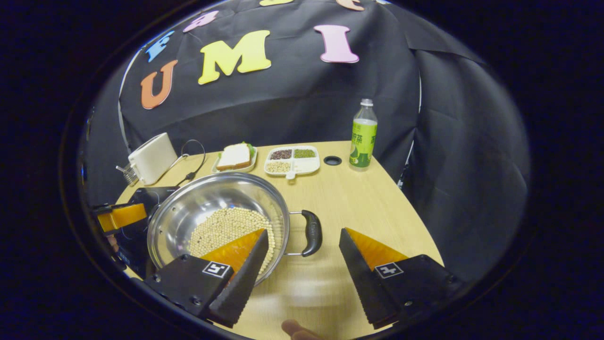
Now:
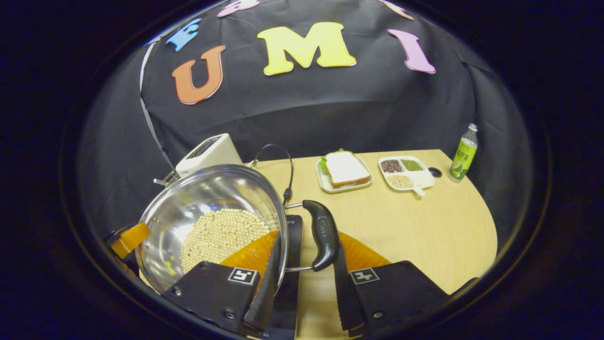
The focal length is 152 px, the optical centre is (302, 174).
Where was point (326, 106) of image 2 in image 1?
[241, 107]
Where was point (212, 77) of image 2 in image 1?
[164, 87]
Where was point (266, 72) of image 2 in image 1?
[199, 82]
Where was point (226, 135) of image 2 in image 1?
[164, 134]
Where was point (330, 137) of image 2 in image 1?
[246, 133]
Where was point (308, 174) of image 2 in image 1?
[212, 163]
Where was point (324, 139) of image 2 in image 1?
[241, 135]
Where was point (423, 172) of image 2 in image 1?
[312, 159]
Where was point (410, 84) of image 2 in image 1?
[325, 77]
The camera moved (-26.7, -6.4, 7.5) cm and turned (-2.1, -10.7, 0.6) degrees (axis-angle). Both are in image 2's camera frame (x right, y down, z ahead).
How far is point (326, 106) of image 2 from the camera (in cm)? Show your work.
In image 1: (241, 107)
Lens distortion: too large to triangulate
Depth by eye ≈ 55.1 cm
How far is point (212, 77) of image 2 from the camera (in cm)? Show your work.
In image 1: (164, 87)
Lens distortion: too large to triangulate
Depth by eye ≈ 42.7 cm
